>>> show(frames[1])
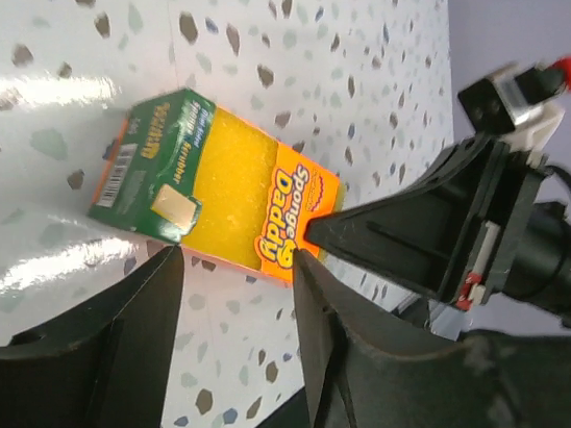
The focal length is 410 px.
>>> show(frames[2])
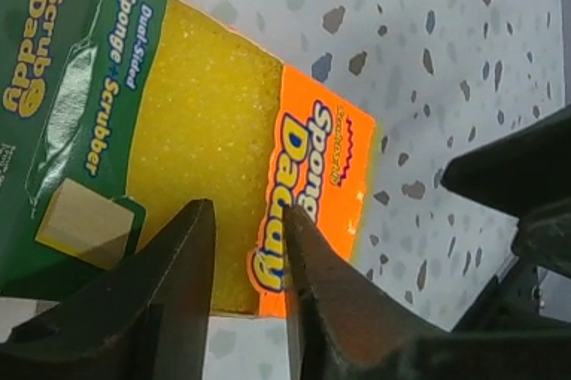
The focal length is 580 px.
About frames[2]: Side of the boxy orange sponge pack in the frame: left.
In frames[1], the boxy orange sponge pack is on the left.
